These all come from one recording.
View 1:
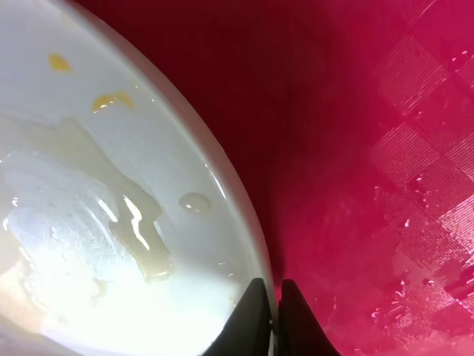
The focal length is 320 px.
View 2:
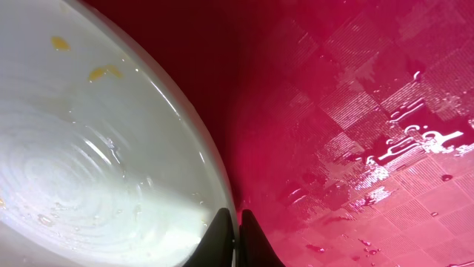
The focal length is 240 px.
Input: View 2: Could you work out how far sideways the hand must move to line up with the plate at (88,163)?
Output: The side offset from the fingertips to the plate at (88,163) works out to 0.062 meters to the left.
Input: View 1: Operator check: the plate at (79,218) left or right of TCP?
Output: With respect to the fingers, the plate at (79,218) is located on the left.
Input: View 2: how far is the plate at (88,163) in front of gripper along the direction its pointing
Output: The forward offset of the plate at (88,163) from the gripper's fingertips along the gripper's pointing direction is 0.015 meters.
